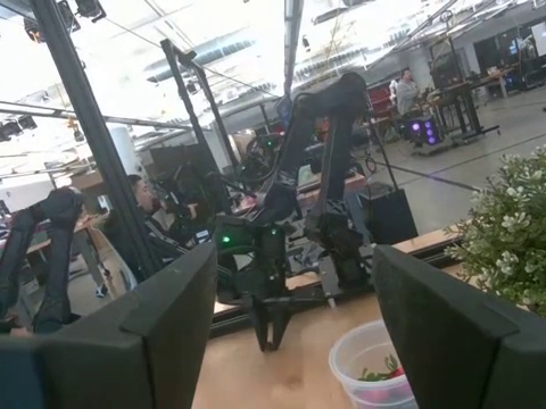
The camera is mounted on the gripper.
Could you estimate how far the spot at pixel column 435, row 48 is from the camera? [feet]
14.2
Let me check the distance from the spot at pixel column 435, row 48 to the spot at pixel column 265, row 118. [feet]
7.1
Camera-to-spot at pixel column 87, row 266 range? [feet]
11.9
